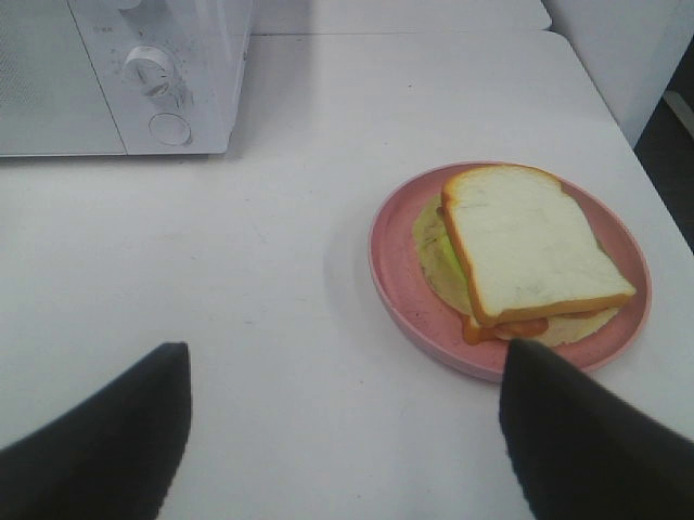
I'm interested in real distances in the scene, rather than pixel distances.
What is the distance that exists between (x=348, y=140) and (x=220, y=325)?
240mm

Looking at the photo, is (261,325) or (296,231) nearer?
(261,325)

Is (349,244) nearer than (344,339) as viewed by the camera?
No

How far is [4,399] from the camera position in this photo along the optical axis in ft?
1.220

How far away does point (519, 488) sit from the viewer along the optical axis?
0.335 metres

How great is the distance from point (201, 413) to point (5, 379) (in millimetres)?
142

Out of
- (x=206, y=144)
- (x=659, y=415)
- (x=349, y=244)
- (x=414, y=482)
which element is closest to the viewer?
(x=414, y=482)

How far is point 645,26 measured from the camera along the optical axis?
1.741 ft

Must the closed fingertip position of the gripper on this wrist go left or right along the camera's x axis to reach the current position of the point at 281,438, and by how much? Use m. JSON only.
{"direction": "left", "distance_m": 0.043}

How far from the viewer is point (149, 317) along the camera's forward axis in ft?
1.357

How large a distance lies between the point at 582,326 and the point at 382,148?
0.258 metres

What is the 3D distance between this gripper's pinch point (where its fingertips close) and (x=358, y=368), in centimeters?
27.3

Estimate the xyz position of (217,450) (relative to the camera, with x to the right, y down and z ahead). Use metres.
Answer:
(-0.083, 0.136, 0.349)

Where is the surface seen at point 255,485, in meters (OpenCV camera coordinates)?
(-0.056, 0.152, 0.335)

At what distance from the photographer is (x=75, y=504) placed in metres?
0.070

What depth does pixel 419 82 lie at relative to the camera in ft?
2.034

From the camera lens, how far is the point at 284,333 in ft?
1.328

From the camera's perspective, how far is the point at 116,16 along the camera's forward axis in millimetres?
409

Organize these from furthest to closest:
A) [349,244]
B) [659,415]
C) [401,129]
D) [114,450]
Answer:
[401,129] > [349,244] > [659,415] > [114,450]

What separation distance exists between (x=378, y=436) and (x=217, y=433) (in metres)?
0.106

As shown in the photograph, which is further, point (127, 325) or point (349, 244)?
point (349, 244)

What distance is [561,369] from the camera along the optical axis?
10.1 centimetres

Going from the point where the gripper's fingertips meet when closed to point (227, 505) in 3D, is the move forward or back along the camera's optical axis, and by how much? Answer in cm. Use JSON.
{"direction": "forward", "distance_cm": 20.7}

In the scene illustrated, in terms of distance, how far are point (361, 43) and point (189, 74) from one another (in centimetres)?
28.8

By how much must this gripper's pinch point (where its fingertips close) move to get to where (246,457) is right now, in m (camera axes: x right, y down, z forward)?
(-0.064, 0.108, 0.225)

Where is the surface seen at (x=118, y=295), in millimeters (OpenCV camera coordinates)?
(-179, 44, 428)
